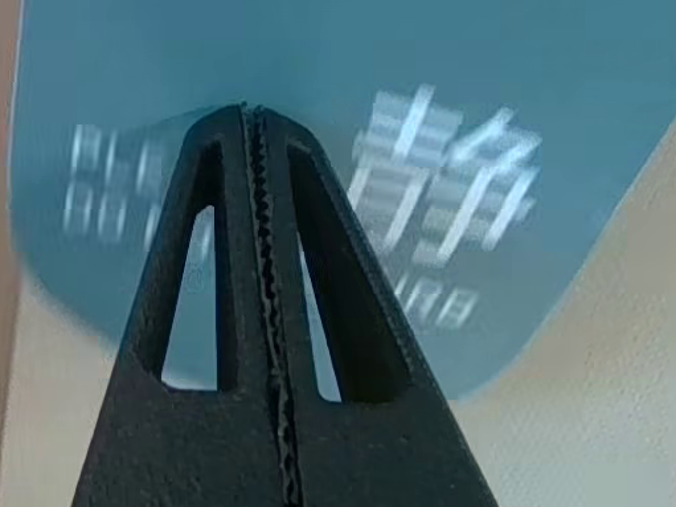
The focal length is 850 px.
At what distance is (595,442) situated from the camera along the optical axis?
0.615 ft

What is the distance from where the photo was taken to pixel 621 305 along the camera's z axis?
17.2cm

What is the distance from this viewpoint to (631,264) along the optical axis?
0.167 m

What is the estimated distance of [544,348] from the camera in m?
0.181

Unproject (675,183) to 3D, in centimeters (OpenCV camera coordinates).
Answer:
(5.6, -1.2, 15.9)

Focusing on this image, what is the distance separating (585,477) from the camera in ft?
0.630

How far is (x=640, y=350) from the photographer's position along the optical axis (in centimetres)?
17.5

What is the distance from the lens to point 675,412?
0.180 metres

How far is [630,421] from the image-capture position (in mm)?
183

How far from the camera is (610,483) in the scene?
0.628 feet
